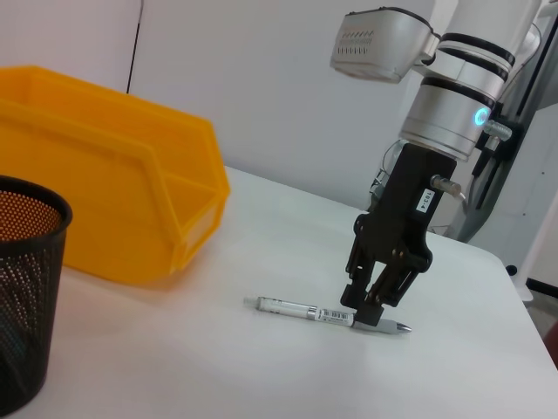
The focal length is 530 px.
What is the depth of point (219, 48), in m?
0.777
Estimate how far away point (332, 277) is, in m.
0.531
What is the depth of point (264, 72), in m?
0.774
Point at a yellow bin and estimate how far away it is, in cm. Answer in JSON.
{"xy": [105, 191], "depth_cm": 38.3}
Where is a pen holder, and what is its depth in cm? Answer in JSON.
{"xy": [21, 289], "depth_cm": 25.6}
